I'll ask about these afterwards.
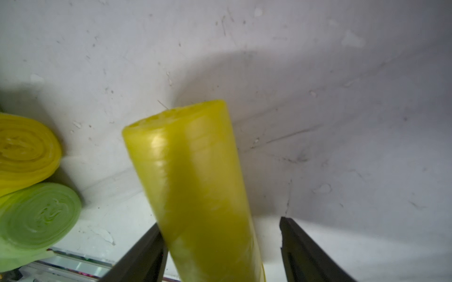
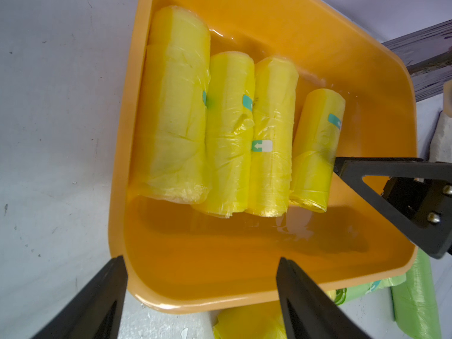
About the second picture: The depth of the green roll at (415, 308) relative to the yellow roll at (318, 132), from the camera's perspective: farther.
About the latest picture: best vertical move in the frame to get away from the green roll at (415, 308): up
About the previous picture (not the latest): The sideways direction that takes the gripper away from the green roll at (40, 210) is right.
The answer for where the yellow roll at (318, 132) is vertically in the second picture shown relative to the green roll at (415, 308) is up.
